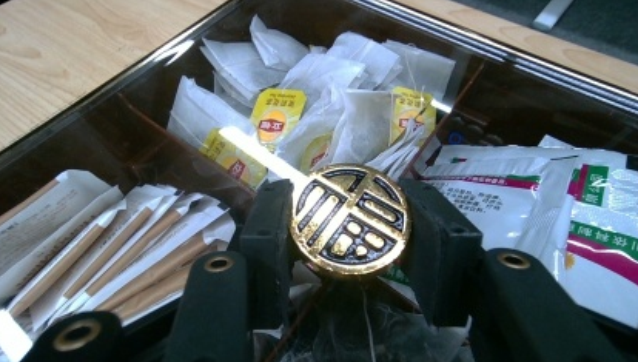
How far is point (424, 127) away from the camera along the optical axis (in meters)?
0.15

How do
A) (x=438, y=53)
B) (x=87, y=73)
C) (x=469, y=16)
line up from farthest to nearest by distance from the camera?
(x=469, y=16), (x=87, y=73), (x=438, y=53)

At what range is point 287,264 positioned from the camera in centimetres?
7.9

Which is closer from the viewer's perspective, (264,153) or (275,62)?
(264,153)

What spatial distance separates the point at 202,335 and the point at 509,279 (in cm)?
5.3

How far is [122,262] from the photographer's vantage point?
129mm

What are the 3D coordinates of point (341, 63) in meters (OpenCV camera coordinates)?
(0.011, -0.057, 0.164)

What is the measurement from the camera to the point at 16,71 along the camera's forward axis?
24.2cm

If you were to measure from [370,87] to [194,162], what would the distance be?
0.09 m

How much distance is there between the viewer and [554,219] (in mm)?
122

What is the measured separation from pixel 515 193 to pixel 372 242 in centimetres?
8.6

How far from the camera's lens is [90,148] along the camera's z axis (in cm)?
14.7

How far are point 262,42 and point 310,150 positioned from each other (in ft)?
0.27

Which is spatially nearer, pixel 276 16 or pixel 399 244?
pixel 399 244

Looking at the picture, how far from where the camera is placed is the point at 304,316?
0.342ft

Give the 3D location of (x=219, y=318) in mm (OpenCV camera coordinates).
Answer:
(-16, 22, 52)

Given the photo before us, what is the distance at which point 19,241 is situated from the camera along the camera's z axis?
125mm

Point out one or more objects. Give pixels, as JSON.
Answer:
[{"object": "glass lid", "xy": [111, 128]}]
